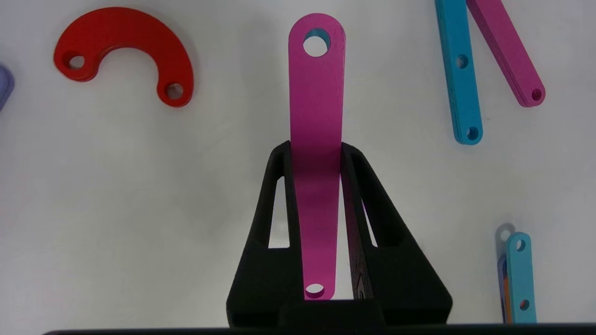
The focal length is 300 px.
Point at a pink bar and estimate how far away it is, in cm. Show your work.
Position in the image: (528, 77)
Opposite edges: (495, 56), (521, 42)
Span in pixels = √((521 − 495)² + (56 − 42)²) = 30 px
Physical span ≈ 2.0 cm
Distance from the camera = focal length × physical span / span in pixels = 300 × 2.0 / 30 = 20.0 cm
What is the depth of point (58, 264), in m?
0.170
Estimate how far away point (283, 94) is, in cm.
18.9
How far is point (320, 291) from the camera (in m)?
0.144
